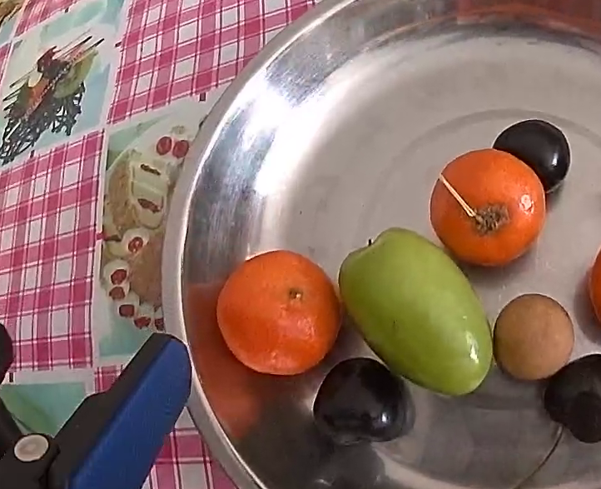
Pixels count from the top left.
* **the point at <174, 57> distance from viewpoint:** 26 centimeters
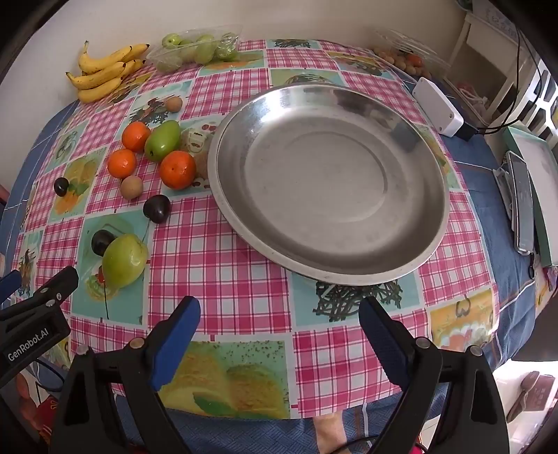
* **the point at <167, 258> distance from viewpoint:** 17 centimeters
